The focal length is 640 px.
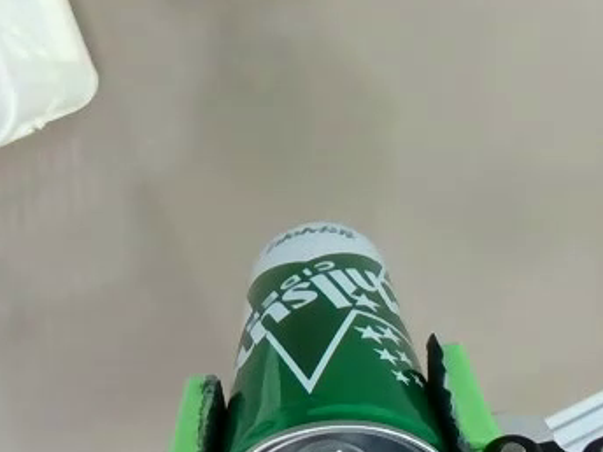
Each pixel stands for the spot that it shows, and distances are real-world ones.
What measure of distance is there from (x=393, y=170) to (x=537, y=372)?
19.4cm

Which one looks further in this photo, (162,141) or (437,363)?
(162,141)

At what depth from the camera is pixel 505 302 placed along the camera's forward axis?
427mm

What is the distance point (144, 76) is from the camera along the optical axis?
14.22 inches

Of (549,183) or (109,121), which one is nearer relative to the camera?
(109,121)

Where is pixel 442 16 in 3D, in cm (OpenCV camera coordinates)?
(8.8, -12.9, 37.3)

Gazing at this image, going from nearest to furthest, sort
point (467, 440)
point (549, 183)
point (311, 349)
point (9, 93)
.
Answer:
point (467, 440) → point (311, 349) → point (9, 93) → point (549, 183)

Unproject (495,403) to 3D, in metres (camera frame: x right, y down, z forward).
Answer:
(0.145, 0.133, 0.449)

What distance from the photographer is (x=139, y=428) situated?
41.8 cm

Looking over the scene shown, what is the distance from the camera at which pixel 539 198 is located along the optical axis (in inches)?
16.18

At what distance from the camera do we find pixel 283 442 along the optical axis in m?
0.108

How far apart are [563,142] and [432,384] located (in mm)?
315

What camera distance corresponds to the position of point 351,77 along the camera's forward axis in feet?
1.233

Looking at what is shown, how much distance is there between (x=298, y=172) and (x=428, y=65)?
0.104 metres

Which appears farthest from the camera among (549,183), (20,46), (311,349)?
(549,183)

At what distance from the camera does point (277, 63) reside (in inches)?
14.52

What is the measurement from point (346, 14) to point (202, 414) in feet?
0.961

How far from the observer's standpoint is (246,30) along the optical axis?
0.362 m

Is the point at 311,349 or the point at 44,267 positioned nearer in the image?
the point at 311,349

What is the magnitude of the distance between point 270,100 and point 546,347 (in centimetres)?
26.7

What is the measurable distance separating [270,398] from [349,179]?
0.279 metres

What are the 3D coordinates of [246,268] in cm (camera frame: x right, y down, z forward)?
(-3.5, 2.7, 39.7)

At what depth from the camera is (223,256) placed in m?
0.394
